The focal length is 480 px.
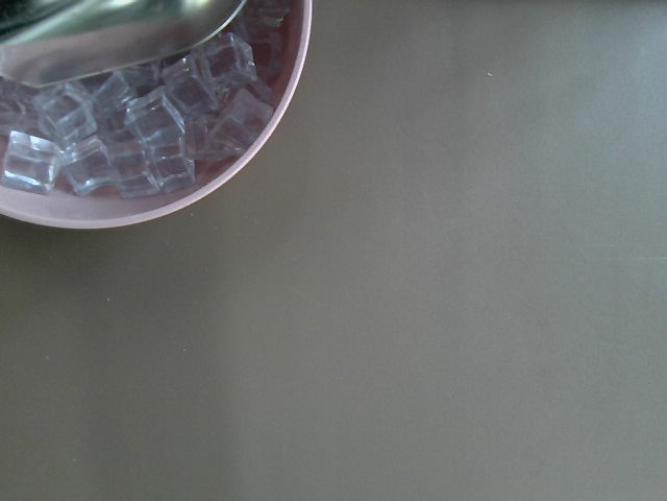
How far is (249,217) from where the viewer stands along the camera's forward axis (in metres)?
0.311

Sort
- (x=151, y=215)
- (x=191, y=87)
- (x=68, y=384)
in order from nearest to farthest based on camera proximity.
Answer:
(x=151, y=215), (x=191, y=87), (x=68, y=384)

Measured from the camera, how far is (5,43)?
0.719ft

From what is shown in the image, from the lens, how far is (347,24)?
30.7 centimetres

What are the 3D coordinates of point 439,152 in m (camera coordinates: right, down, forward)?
(0.069, -0.063, 0.317)

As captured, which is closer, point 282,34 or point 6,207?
point 6,207

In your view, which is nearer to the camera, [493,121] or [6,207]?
[6,207]

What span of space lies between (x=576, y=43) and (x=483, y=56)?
0.064m

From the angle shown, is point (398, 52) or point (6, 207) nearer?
point (6, 207)

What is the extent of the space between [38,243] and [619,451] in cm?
41.7

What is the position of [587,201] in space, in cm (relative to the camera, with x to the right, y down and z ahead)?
(17.1, -3.2, 32.6)

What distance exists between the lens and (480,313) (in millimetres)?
326

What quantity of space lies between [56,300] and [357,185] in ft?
0.676

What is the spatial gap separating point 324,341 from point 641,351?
0.222 m

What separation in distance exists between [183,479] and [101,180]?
202 mm

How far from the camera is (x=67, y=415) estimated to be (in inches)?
12.28

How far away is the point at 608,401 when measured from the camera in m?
0.337

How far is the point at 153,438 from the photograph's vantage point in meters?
0.317

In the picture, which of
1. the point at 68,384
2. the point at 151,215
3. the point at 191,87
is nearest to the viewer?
the point at 151,215

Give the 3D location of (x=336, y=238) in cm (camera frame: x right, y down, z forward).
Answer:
(0.1, -0.7, 31.6)

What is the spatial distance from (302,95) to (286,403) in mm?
202

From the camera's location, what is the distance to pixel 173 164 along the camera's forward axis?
25.9 cm

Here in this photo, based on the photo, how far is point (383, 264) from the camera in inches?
12.58
